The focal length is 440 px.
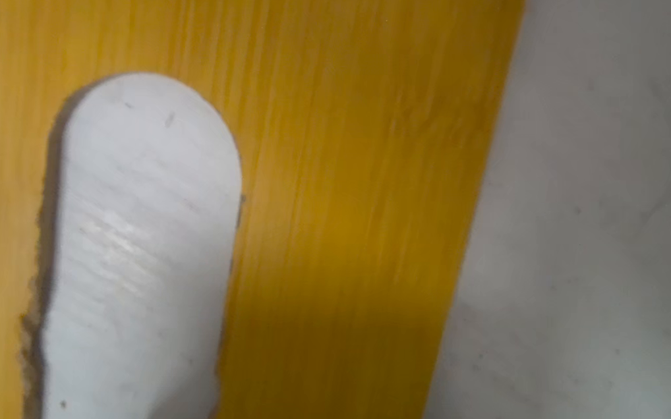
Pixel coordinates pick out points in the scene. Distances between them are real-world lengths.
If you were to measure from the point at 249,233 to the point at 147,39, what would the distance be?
0.04 m

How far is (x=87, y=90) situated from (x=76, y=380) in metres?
0.06

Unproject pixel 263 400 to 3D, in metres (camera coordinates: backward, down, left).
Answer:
(-0.095, 0.039, 0.016)

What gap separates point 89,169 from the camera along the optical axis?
3.29 inches

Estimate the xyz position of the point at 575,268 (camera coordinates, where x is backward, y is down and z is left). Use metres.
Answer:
(-0.097, 0.012, -0.050)

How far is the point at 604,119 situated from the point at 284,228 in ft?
0.22

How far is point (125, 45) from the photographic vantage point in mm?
80

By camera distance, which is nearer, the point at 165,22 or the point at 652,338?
the point at 165,22

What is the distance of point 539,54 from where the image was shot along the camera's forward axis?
0.291 ft

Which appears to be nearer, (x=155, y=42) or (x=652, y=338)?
(x=155, y=42)

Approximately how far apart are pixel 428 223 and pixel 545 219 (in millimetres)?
25

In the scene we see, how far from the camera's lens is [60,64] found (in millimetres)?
79

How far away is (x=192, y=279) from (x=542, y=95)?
0.255ft

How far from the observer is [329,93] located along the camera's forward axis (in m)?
0.09

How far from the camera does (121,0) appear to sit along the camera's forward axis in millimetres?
78

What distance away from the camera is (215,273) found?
0.09 m

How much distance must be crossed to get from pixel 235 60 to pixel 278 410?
69mm

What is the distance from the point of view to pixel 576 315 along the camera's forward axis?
99 mm

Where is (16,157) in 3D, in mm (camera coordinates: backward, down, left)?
(-81, -9, 62)

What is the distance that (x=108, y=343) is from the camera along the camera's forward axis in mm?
90
